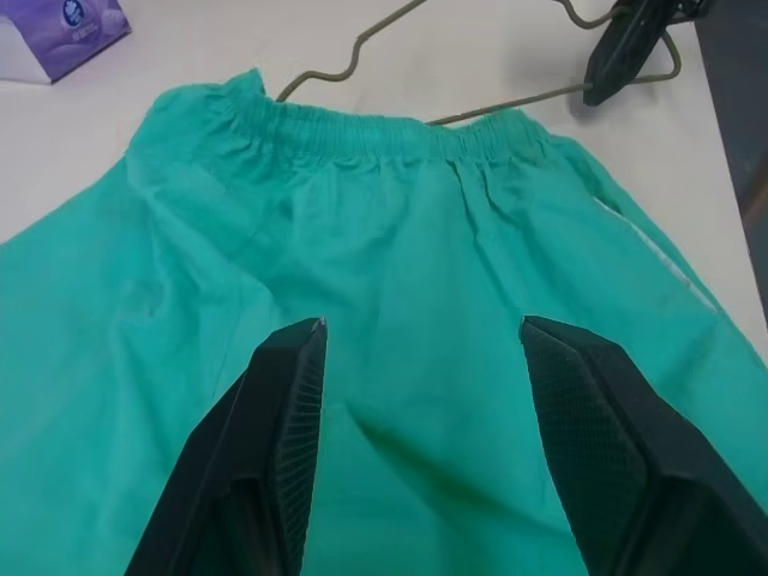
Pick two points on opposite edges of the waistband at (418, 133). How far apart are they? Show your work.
Physical size ≈ 16.9 cm
Edges: (233, 105), (540, 152)
Size in pixels = √((540 − 233)² + (152 − 105)²) = 311 px
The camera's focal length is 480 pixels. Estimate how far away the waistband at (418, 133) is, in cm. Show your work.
Depth = focal length × physical size / size in pixels = 480 × 16.9 / 311 = 26.1 cm
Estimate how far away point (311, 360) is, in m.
0.084
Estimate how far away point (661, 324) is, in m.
0.193
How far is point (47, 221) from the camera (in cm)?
26.4
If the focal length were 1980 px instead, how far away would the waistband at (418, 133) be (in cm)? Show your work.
Depth = focal length × physical size / size in pixels = 1980 × 16.9 / 311 = 107.6 cm
